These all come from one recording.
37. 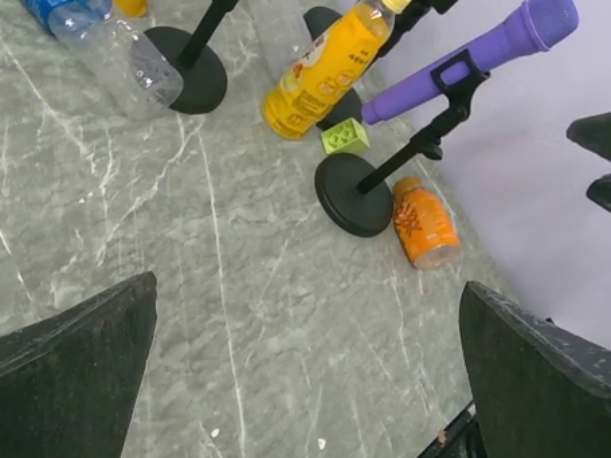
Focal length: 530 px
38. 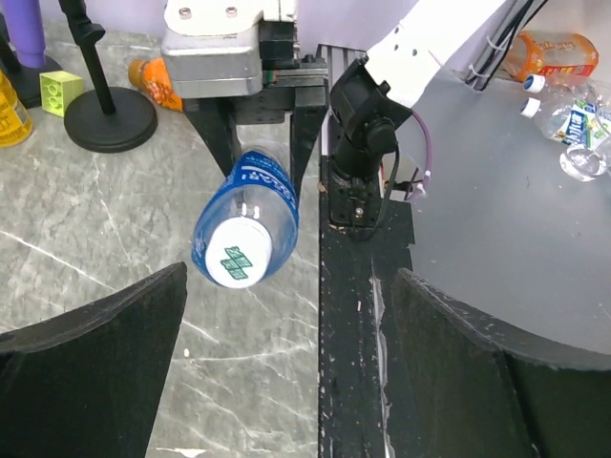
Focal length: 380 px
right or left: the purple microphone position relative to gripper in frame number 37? Right.
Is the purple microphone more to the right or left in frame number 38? Left.
